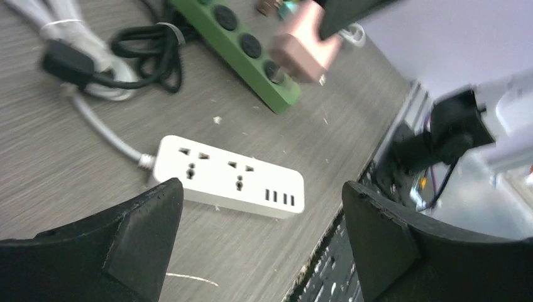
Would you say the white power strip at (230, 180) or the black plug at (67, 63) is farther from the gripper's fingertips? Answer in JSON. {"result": "black plug"}
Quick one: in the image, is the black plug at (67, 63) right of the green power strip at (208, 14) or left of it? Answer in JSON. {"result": "left"}
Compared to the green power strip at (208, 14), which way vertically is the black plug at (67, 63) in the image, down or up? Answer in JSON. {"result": "down"}
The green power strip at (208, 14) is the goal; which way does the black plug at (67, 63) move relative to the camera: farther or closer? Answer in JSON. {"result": "farther"}
